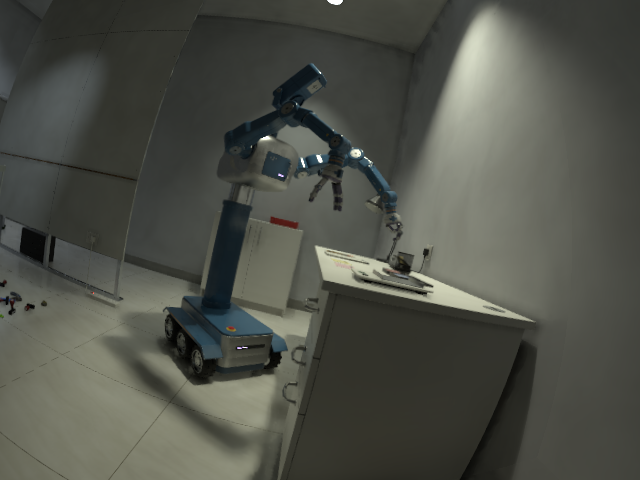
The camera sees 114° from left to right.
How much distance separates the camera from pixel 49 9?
1934 mm

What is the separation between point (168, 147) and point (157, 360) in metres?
2.499

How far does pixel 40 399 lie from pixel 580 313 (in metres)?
1.733

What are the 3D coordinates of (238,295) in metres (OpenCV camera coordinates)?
(-0.729, 0.497, 2.783)

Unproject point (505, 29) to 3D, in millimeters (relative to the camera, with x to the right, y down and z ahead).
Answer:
(907, -1029, 1149)

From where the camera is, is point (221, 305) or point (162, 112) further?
point (162, 112)

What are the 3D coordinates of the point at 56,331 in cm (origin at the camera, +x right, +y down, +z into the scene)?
(-140.7, 48.9, 126.1)

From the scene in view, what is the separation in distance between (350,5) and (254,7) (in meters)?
1.096

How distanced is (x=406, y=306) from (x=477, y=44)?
1.666 m

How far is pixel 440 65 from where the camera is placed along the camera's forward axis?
7.091 feet

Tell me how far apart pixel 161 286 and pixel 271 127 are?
6.796ft

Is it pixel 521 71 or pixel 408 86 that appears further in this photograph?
pixel 408 86

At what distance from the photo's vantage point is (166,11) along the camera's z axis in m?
1.937

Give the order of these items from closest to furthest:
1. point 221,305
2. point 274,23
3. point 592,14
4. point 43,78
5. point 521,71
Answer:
1. point 592,14
2. point 521,71
3. point 221,305
4. point 43,78
5. point 274,23

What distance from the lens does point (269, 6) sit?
9.260ft

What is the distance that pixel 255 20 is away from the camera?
3.111 metres

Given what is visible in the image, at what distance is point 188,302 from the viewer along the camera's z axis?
170.9 centimetres

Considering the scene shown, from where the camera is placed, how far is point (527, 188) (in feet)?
3.069

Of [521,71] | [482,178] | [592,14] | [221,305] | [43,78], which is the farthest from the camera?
[43,78]

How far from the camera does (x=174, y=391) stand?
47.79 inches

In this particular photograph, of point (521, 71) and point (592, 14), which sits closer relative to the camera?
point (592, 14)

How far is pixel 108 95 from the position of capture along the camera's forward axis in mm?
1959

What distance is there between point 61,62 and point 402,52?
3.581 meters
